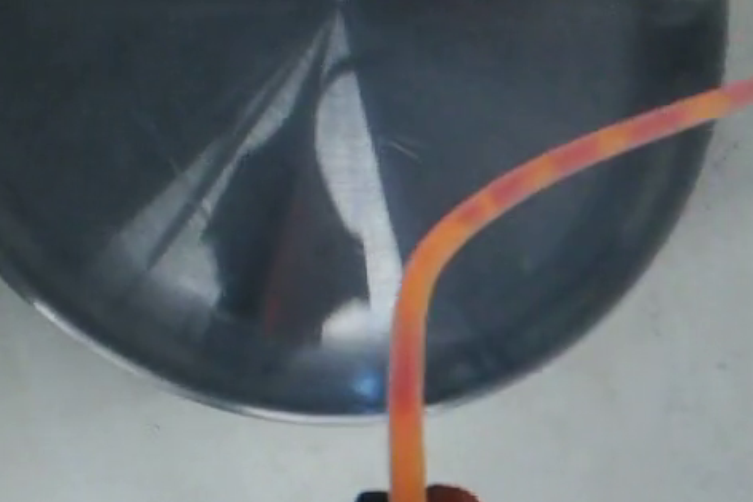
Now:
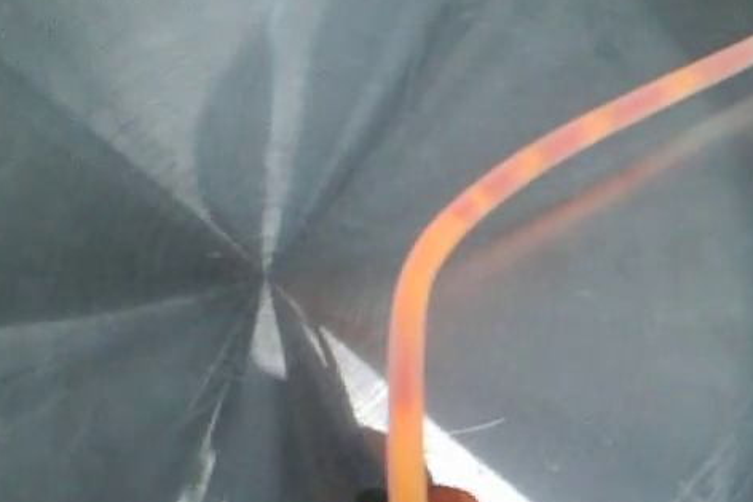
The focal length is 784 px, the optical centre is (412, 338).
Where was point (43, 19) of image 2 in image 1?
out of view
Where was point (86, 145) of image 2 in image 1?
out of view
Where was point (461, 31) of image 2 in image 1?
out of view
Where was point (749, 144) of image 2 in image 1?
[656, 38]
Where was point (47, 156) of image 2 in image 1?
out of view
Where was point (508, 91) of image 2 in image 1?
out of view
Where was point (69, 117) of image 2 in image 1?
out of view
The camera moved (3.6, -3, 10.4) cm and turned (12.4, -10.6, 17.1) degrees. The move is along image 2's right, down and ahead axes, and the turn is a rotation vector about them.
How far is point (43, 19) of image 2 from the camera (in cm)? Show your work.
Match in image 1: out of view, so can't triangulate
Estimated depth ≈ 16.7 cm
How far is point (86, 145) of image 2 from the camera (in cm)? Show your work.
Match in image 1: out of view, so can't triangulate
Estimated depth ≈ 16.5 cm
